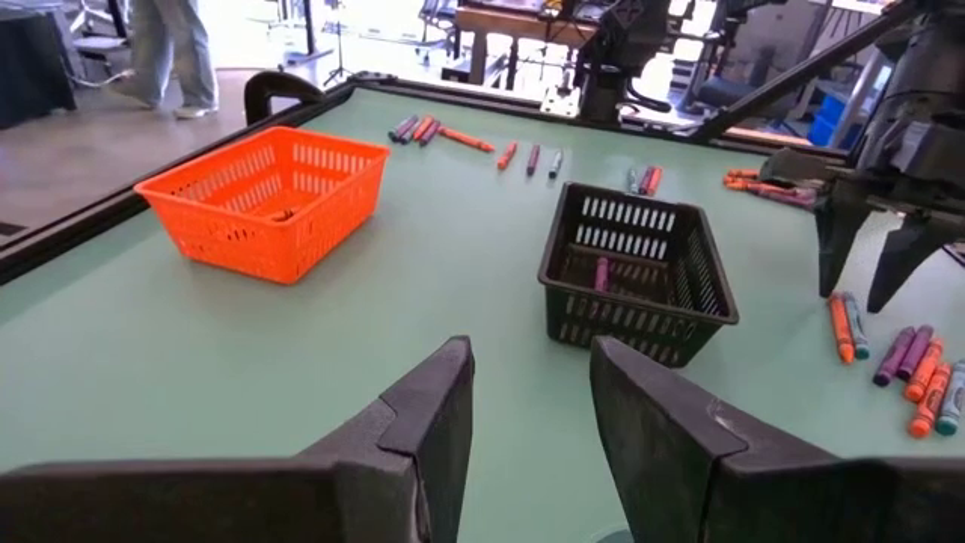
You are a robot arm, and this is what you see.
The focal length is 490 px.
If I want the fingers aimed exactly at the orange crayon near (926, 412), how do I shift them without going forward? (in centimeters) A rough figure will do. Right: 28 centimeters / down: 14 centimeters.
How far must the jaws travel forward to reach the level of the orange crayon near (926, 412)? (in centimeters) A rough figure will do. 17 centimeters.
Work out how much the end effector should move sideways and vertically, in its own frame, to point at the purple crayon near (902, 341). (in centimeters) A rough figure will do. Right: 31 centimeters / down: 12 centimeters.
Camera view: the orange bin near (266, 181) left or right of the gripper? Left.
